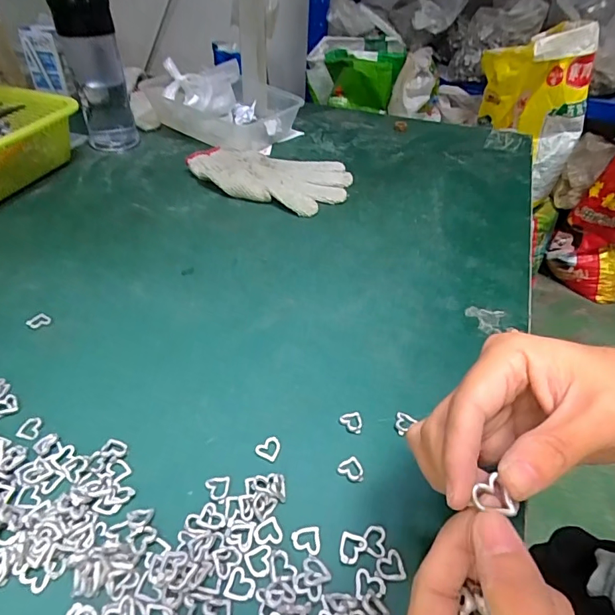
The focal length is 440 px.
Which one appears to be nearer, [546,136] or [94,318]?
[94,318]

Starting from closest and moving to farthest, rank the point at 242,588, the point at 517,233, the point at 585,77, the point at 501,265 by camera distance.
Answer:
1. the point at 242,588
2. the point at 501,265
3. the point at 517,233
4. the point at 585,77

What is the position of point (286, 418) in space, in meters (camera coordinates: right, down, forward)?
(-0.015, 0.076, 0.303)

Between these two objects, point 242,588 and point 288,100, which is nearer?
point 242,588

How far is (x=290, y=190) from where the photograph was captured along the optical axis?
20.47 inches

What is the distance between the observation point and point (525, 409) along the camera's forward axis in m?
0.20

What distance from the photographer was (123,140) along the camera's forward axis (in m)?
0.64

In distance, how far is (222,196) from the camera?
0.53m

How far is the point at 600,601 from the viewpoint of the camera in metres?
0.30

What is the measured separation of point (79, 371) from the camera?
12.94 inches

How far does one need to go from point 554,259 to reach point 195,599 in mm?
1733

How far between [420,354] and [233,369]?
0.15 metres

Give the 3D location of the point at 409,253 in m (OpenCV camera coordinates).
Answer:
(0.106, -0.057, 0.458)

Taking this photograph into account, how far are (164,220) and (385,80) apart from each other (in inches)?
48.69

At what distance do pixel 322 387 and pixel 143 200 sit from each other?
13.38 inches

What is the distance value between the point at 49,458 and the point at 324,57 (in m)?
1.73

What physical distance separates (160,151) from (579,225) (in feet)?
4.71

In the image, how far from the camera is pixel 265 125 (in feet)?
2.10

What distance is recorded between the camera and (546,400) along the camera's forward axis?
0.608 feet

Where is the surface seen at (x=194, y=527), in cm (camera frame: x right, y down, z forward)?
(-6.3, 12.2, 24.4)

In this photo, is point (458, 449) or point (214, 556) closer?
point (458, 449)

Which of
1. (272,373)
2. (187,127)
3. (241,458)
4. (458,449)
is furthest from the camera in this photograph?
(187,127)

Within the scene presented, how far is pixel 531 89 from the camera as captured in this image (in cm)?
139.4
